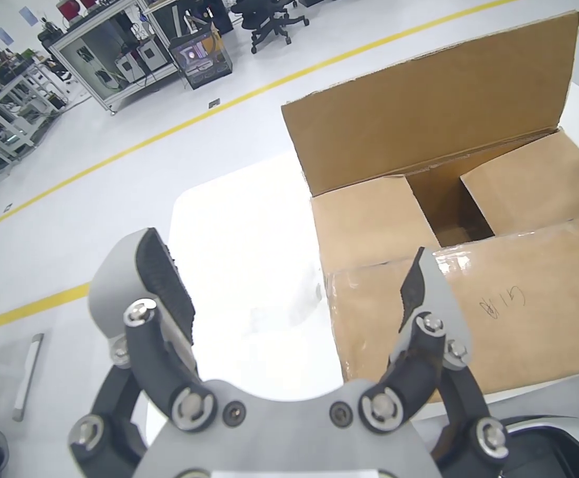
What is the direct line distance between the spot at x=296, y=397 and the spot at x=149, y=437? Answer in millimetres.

256 millimetres

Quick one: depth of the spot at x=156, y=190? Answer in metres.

1.881 metres

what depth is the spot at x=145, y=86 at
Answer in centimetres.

291.0 centimetres

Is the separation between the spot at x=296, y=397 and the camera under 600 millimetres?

yes

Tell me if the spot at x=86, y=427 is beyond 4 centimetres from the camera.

yes

